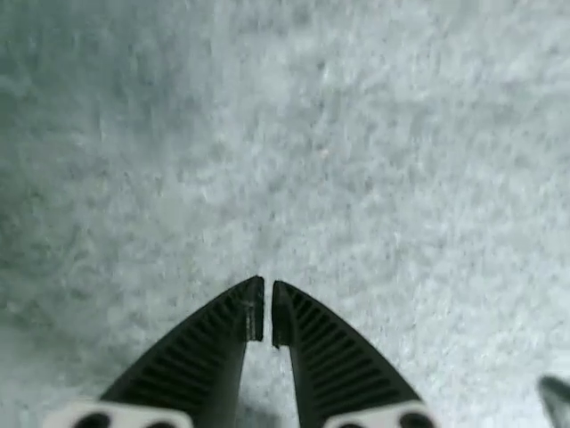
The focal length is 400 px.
So is pixel (244, 134) further from the camera than 17 inches, would you say?
A) Yes B) No
=> B) No
Need depth of pixel (47, 356) from the camera.
A) 5 inches B) 10 inches
=> B) 10 inches
Distance, pixel (47, 356) to pixel (6, 349) (inches)? A rough figure will do.
=> 1 inch
From the camera's point of view, is pixel (52, 92) or pixel (121, 362) farther away?
A) pixel (121, 362) B) pixel (52, 92)
=> A) pixel (121, 362)
